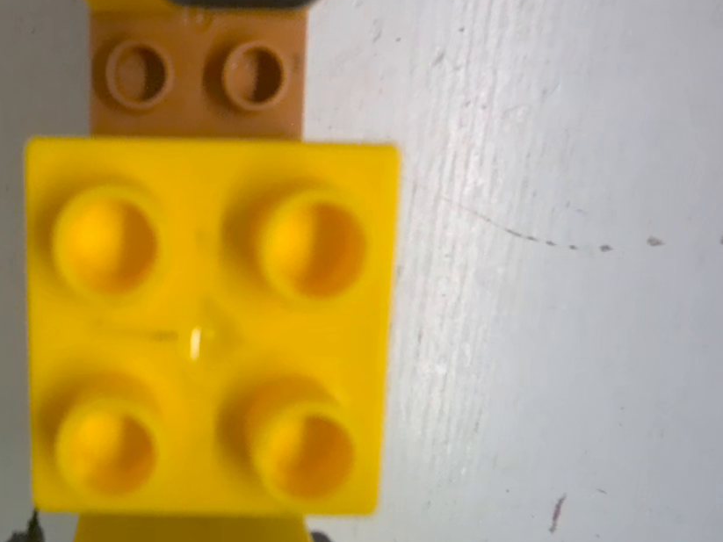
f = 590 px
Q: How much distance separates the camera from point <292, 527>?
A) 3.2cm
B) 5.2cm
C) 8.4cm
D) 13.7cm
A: C)
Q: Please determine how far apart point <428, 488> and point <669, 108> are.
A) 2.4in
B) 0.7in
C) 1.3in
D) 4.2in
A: D)
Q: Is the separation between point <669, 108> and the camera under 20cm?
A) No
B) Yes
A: B)
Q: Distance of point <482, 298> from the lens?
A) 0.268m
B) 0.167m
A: B)
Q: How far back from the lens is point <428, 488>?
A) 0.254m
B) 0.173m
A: B)
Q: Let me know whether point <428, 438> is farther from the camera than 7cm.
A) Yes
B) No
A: A)
